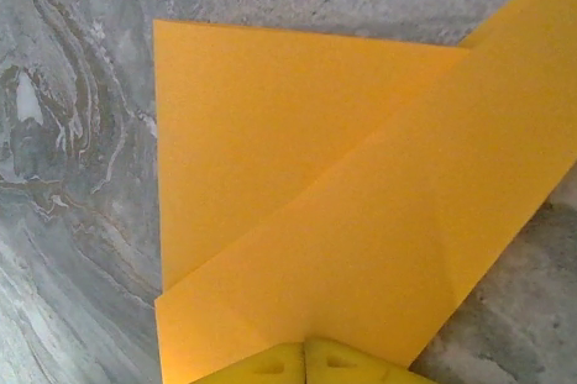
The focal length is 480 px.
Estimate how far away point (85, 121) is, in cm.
14.1
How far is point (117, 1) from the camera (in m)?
0.121
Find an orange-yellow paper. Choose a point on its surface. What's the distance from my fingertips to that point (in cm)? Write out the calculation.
Where the fingertips would meet: at (307, 364), depth ≈ 9.3 cm
Orange-yellow paper: at (347, 178), depth ≈ 7.8 cm
Ahead = object depth − fingertip depth = 7.8 − 9.3 = -1.5 cm
Right of the fingertips ≈ 0.6 cm
Down from the fingertips ≈ -3.6 cm
Straight-line distance = √(ahead² + right² + down²) = √((-1.5)² + 0.6² + (-3.6)²) = 3.9 cm
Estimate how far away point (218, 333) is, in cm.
10.8
